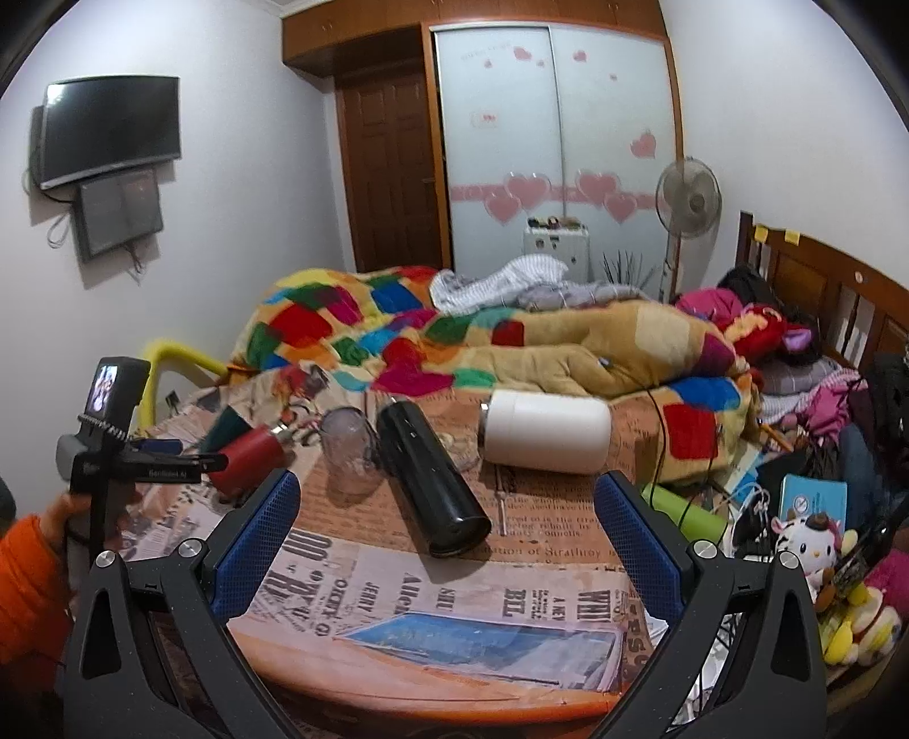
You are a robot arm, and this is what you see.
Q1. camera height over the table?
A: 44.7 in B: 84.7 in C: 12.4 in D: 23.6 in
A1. C

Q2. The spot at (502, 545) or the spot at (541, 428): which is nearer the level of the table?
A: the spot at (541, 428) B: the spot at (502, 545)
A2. B

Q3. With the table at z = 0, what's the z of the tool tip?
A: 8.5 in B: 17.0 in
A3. A

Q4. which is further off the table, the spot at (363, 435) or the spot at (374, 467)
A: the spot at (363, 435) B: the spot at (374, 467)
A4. A

